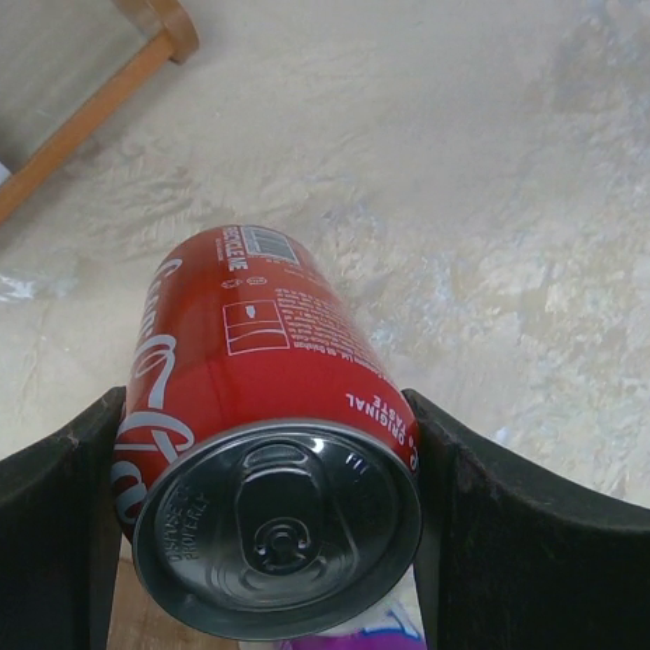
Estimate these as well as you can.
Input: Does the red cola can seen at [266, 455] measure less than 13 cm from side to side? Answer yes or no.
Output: Yes.
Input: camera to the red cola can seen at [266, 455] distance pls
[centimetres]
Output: 9.1 cm from the camera.
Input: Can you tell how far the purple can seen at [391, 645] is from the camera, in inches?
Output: It's about 8.3 in away.
